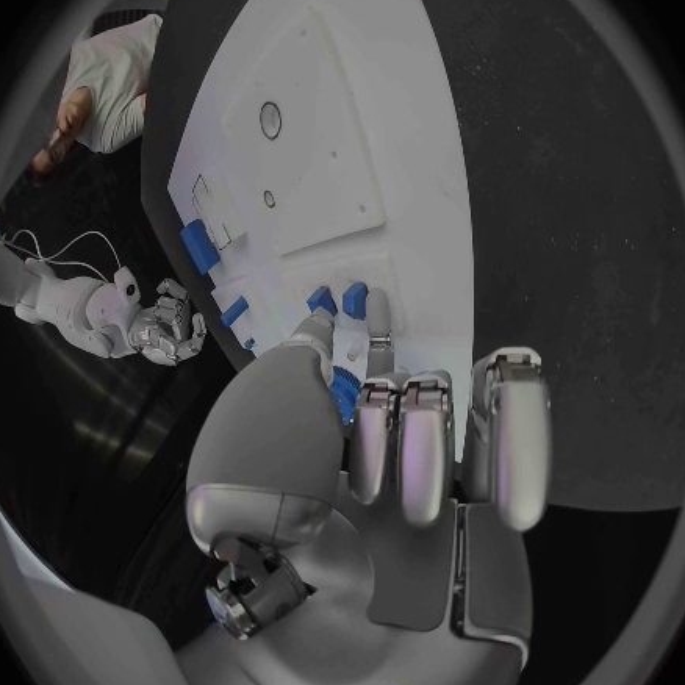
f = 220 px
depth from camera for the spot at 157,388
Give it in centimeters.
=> Approximately 77.4 centimetres.
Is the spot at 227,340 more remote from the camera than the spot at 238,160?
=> Yes.
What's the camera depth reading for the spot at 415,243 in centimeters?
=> 11.8 centimetres, roughly.
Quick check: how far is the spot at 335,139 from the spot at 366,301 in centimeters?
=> About 8.3 centimetres.
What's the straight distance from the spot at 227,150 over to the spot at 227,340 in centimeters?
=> They're about 38.9 centimetres apart.
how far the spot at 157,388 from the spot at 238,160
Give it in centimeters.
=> I get 105.7 centimetres.
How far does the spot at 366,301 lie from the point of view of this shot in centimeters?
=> The spot at 366,301 sits about 14.1 centimetres away.
